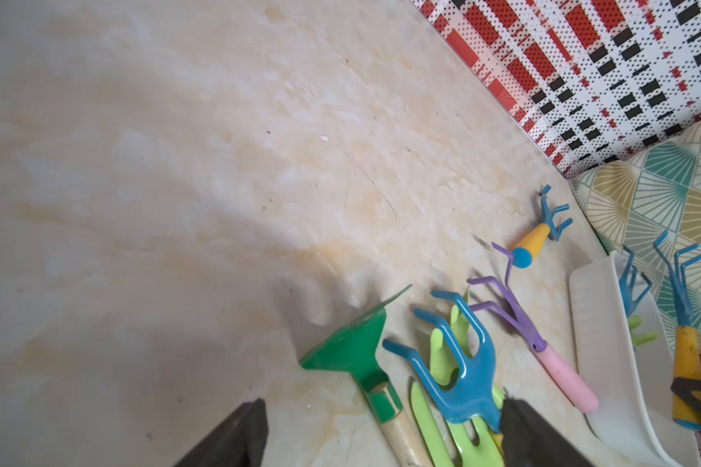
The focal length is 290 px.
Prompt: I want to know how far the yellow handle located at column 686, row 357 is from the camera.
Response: 32.6 cm

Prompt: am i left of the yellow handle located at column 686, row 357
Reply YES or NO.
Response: YES

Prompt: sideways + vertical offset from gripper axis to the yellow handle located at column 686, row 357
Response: right by 34.0 cm / down by 15.9 cm

